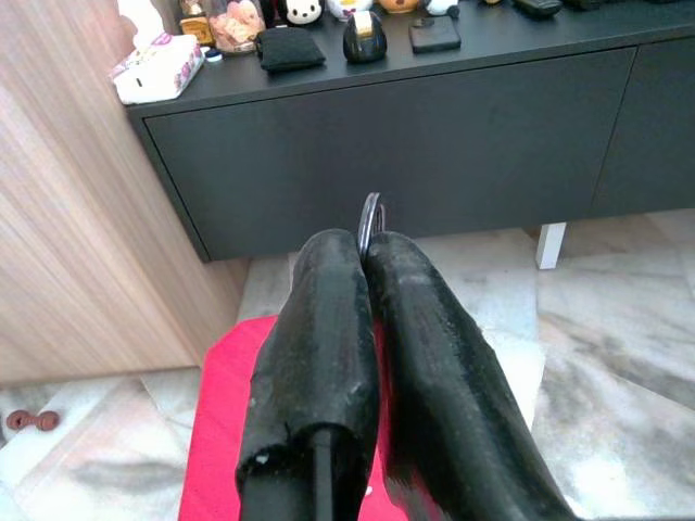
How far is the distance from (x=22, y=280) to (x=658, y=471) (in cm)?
109.9

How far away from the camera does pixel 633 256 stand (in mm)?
1028

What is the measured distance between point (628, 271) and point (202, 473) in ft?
3.35

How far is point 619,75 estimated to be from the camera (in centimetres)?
67.6

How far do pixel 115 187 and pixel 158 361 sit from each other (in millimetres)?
392

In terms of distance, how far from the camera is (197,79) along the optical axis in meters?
0.77

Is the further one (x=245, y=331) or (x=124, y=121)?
(x=124, y=121)

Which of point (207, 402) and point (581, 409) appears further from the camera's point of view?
point (581, 409)

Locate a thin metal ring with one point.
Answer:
[370,219]

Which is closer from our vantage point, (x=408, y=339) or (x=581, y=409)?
(x=408, y=339)

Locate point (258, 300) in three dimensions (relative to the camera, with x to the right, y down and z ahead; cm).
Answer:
(-21.6, 11.2, 112.7)

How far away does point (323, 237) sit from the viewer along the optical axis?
84 millimetres

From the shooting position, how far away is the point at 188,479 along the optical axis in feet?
1.17

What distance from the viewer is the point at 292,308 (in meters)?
0.06

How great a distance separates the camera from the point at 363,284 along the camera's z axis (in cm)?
7.0

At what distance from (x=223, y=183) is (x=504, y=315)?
0.67 m

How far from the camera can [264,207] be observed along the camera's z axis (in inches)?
33.24

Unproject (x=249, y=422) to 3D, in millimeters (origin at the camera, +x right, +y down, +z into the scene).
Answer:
(-13, 23, 60)
